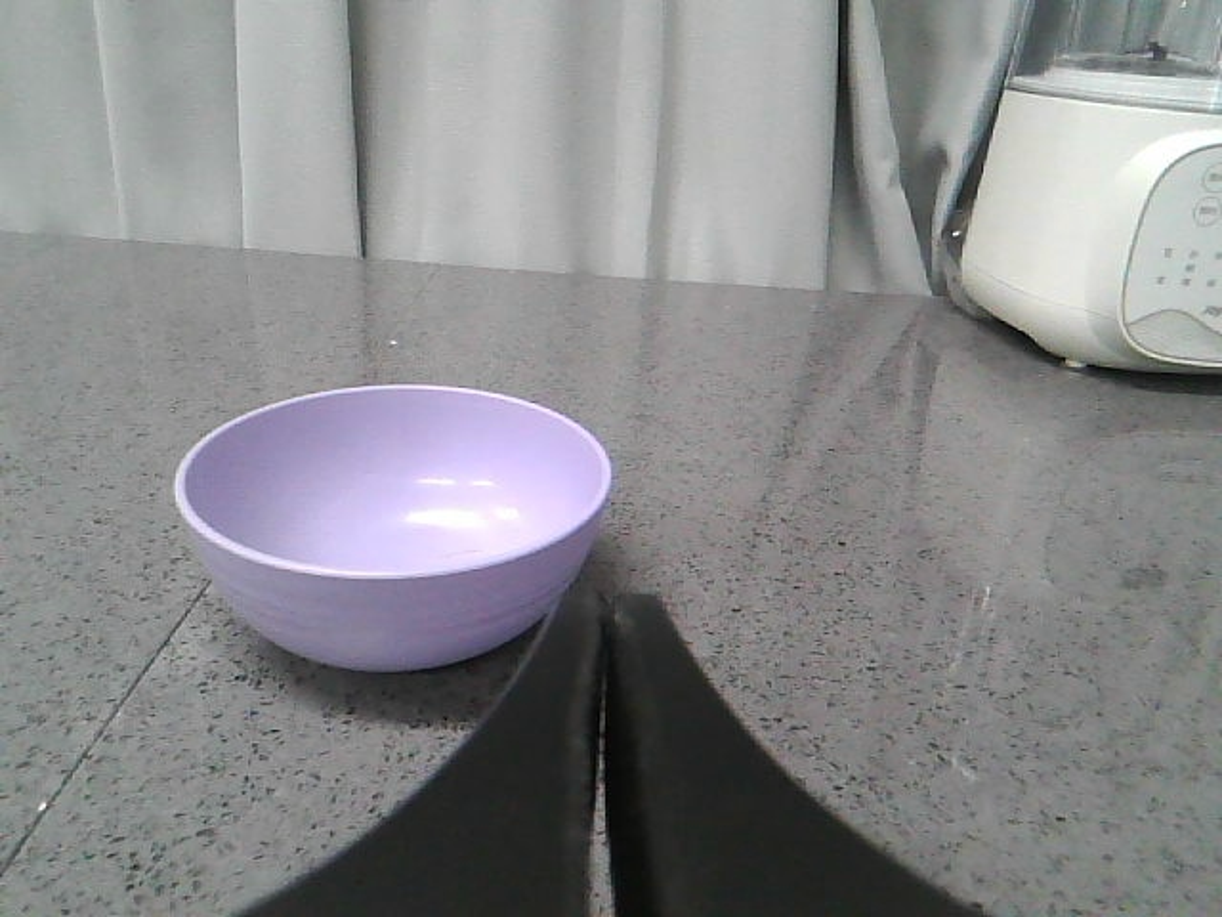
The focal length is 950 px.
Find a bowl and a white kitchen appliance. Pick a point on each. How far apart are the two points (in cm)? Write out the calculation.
Bowl: pixel (384, 526), depth ≈ 34.3 cm
White kitchen appliance: pixel (1093, 247), depth ≈ 57.2 cm
Difference in the image plane ≈ 39.8 cm
Depth difference = 57.2 − 34.3 = 22.9 cm
Straight-line distance = √(difference in the image plane² + depth difference²) = √(39.8² + 22.9²) = 45.9 cm
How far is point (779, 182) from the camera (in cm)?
74.7
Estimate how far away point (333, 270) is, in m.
0.73
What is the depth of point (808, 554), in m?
0.38
